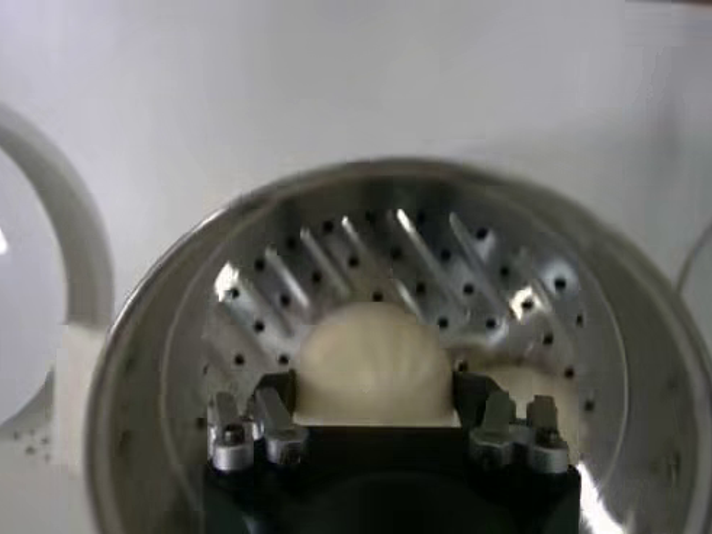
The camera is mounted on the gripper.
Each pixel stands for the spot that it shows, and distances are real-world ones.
distance from the point at (634,285) to the point at (659,463): 11.0 cm
the point at (574,128) depth estimate: 39.7 cm
sensor-to-point at (659,463) distance: 25.1 cm
